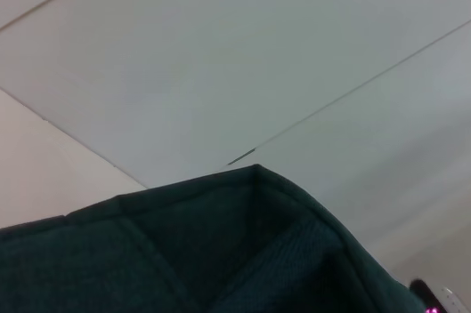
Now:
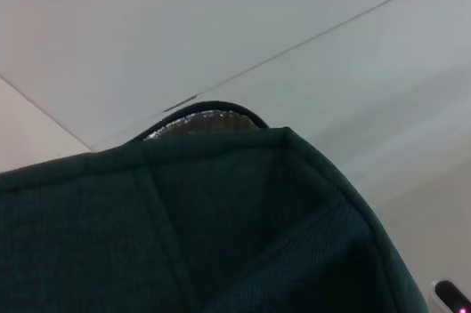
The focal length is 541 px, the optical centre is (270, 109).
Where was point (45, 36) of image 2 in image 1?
[124, 117]
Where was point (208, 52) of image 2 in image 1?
[259, 113]
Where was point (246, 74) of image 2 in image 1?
[295, 127]
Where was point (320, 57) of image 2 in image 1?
[363, 105]
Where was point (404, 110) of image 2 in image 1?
[457, 143]
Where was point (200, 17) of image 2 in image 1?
[249, 86]
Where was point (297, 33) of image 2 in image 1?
[338, 88]
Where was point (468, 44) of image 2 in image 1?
out of view
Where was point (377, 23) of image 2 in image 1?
[412, 70]
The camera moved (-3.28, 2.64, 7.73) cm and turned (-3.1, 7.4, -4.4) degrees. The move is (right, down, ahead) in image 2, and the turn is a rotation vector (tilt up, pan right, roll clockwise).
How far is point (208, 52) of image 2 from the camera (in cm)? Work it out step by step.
Same point in image 1: (259, 113)
Lens distortion: small
Corrected for the turn = (259, 113) rotated by (3.1, -7.4, 4.4) degrees = (189, 80)
Parallax in y = 80 - 52 = 28 px
Pixels from centre = 80 - 109 = -29 px
Depth = (focal length * move down - pixels from centre * move ahead) / parallax = (541 * 2.64 - (-29) * 7.73) / 28 = (1428.24 - (-224.17)) / 28 = 1652.41 / 28 = 59.0 cm
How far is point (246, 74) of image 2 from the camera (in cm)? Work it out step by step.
Same point in image 1: (295, 127)
Lens distortion: small
Corrected for the turn = (295, 127) rotated by (3.1, -7.4, 4.4) degrees = (225, 97)
Parallax in y = 97 - 74 = 23 px
Pixels from centre = 97 - 109 = -12 px
Depth = (focal length * move down - pixels from centre * move ahead) / parallax = (541 * 2.64 - (-12) * 7.73) / 23 = (1428.24 - (-92.76)) / 23 = 1521 / 23 = 66.1 cm
